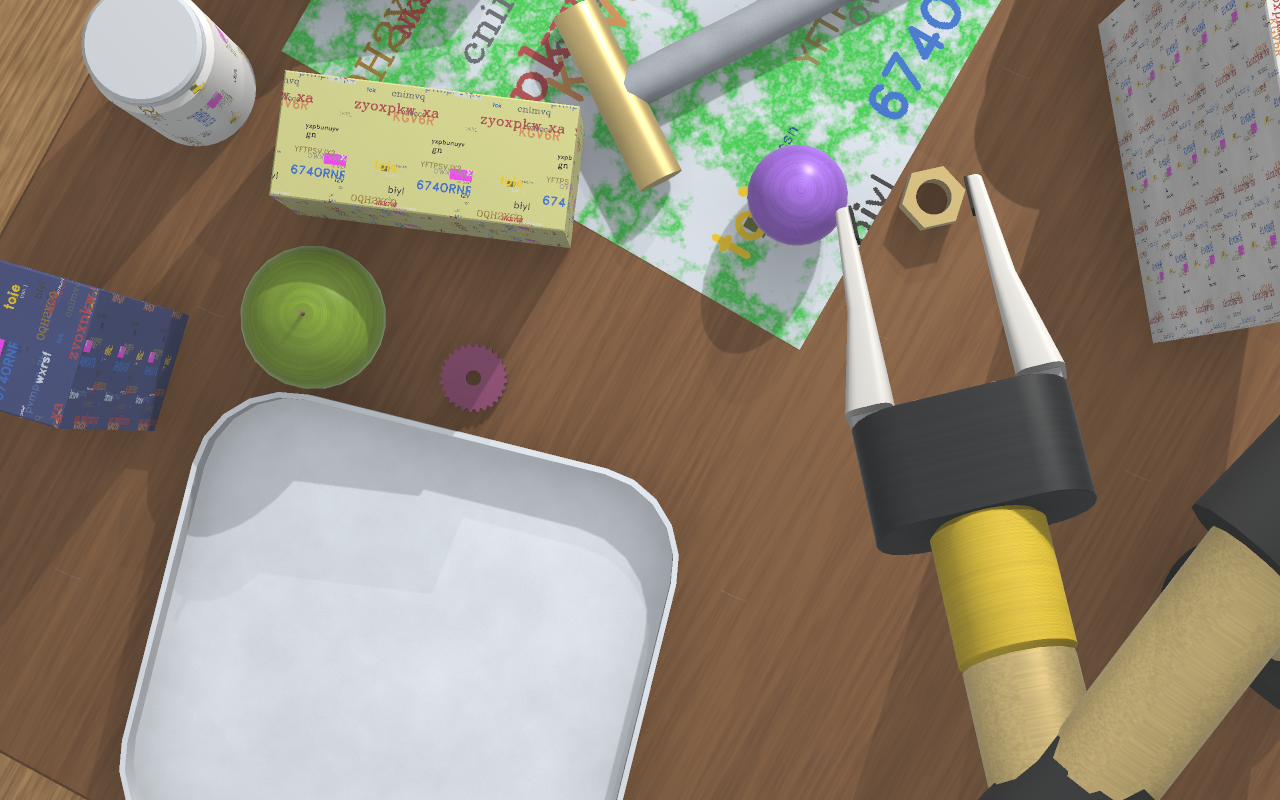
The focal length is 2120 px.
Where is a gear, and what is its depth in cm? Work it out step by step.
Pixel: (463, 368)
Edges: (473, 347), (473, 409)
Size in the image = 409 - 347 = 62 px
Real size ~ 3.6 cm
Depth = focal length * real size / size in the image = 2120 * 3.6 / 62 = 123.1 cm
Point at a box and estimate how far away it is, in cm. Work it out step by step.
Pixel: (82, 353)
Edges: (53, 426), (95, 287)
Size in the image = sqrt((95 - 53)**2 + (426 - 287)**2) = 145 px
Real size ~ 7.0 cm
Depth = focal length * real size / size in the image = 2120 * 7.0 / 145 = 102.3 cm
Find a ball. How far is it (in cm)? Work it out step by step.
Pixel: (796, 194)
Edges: (774, 239), (819, 150)
Size in the image = sqrt((819 - 774)**2 + (239 - 150)**2) = 100 px
Real size ~ 5.5 cm
Depth = focal length * real size / size in the image = 2120 * 5.5 / 100 = 116.6 cm
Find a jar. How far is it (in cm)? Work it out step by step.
Pixel: (169, 68)
Edges: (124, 109), (212, 21)
Size in the image = sqrt((212 - 124)**2 + (109 - 21)**2) = 124 px
Real size ~ 6.5 cm
Depth = focal length * real size / size in the image = 2120 * 6.5 / 124 = 111.1 cm
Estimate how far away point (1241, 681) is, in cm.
82.8
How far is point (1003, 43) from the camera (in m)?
1.231
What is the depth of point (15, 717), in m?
1.224
